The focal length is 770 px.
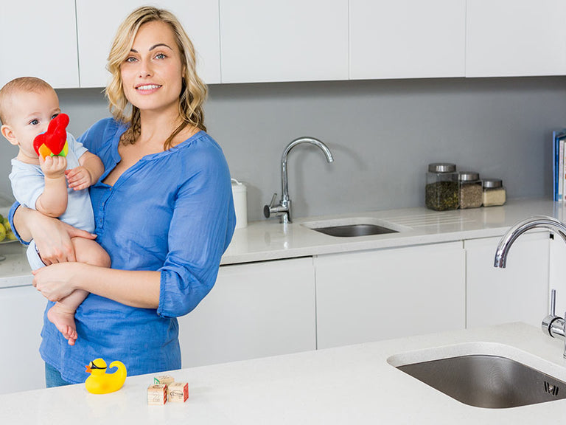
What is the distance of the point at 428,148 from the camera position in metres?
3.61

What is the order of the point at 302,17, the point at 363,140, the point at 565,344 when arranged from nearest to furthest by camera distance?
1. the point at 565,344
2. the point at 302,17
3. the point at 363,140

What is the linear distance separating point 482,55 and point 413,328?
1.18 metres

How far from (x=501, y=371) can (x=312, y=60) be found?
1.60m

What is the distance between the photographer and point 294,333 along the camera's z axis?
278 centimetres

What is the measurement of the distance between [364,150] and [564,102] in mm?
1116

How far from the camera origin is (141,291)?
1.67 metres

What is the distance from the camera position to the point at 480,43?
3234 millimetres

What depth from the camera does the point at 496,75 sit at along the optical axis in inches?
129

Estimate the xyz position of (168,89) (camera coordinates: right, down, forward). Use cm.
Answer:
(-26, -28, 175)

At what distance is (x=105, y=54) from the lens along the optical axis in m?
2.68

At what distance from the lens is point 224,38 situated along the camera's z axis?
283 cm

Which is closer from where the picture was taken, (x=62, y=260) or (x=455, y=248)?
(x=62, y=260)

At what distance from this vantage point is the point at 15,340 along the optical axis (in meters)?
2.46

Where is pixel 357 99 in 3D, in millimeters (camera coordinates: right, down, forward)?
(328, -501, 3438)

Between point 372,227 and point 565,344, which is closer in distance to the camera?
point 565,344

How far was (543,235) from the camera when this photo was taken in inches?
124

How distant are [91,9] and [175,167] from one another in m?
1.17

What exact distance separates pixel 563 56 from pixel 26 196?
8.21 feet

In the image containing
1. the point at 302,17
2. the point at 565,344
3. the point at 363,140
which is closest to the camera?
the point at 565,344

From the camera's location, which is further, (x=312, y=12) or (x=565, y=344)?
(x=312, y=12)

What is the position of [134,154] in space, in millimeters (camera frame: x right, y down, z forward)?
(-353, -138, 1835)

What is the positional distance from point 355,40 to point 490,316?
1211mm
